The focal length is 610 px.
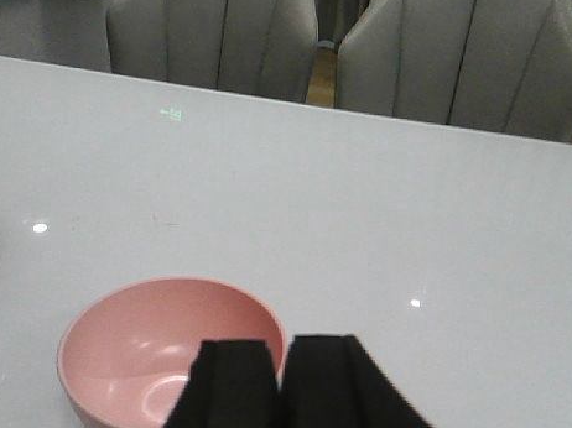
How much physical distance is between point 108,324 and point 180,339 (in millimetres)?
52

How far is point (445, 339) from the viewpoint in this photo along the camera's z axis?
1.564ft

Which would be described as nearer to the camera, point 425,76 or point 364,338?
point 364,338

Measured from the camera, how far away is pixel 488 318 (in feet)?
1.66

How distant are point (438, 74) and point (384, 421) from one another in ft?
4.13

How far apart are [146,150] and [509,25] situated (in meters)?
0.81

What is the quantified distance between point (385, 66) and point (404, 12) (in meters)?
0.11

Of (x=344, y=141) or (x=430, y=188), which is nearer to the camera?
(x=430, y=188)

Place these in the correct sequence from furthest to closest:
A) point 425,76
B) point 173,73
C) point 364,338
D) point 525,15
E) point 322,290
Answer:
point 173,73 → point 425,76 → point 525,15 → point 322,290 → point 364,338

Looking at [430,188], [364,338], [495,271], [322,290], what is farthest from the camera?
[430,188]

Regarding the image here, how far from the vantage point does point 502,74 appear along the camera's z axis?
122.1cm

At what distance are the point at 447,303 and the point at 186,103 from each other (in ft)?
1.71

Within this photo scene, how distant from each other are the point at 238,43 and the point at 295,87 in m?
0.20

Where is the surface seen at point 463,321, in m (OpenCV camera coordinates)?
(0.143, 0.086, 0.499)

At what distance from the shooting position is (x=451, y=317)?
50.2 centimetres

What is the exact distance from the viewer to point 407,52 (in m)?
1.26

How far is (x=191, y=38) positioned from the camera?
4.569 ft

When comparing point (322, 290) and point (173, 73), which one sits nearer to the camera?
point (322, 290)

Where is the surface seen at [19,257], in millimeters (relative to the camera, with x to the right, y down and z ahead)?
(-230, 38, 520)

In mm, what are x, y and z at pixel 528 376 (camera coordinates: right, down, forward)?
(174, 117, 449)

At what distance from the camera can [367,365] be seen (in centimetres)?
10.2

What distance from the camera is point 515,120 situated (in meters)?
1.21

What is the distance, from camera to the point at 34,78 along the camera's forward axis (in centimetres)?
92.8
